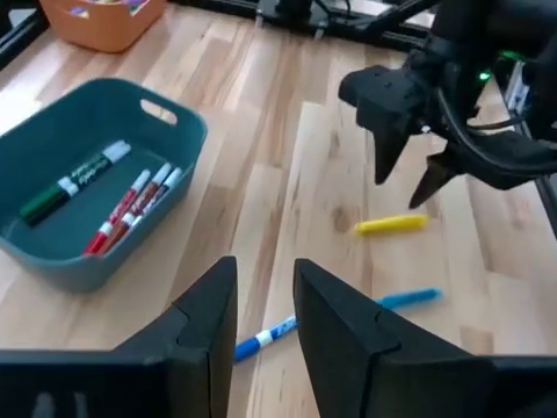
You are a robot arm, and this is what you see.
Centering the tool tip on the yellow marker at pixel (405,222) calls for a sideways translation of 6.9 inches right.
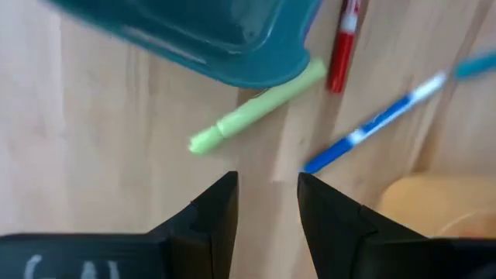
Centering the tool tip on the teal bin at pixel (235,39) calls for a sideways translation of 0.8 inches left.
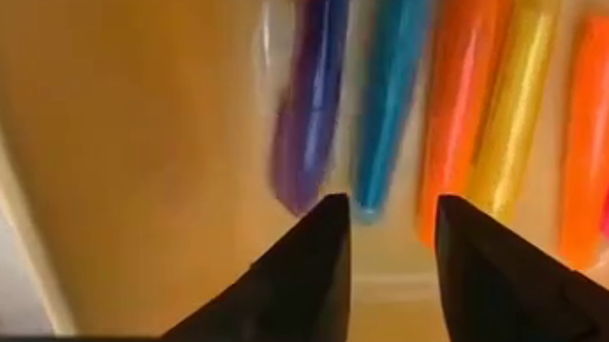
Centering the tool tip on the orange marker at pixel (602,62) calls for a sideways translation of 2.0 inches right.
